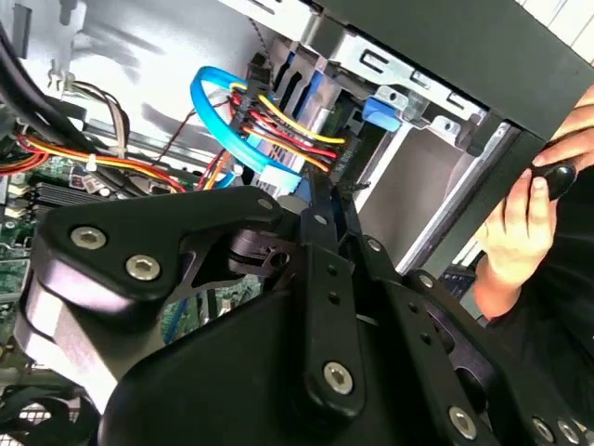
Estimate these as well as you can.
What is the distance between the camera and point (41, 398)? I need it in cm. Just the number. 32.9
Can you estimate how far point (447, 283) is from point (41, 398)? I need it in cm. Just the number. 47.5
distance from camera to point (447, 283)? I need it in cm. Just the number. 49.9
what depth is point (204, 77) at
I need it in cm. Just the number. 17.4
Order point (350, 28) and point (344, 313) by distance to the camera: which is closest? point (344, 313)
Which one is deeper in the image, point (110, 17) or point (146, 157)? point (146, 157)
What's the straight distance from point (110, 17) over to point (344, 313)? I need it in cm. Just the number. 26.9
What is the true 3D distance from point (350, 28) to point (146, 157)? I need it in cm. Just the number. 22.5
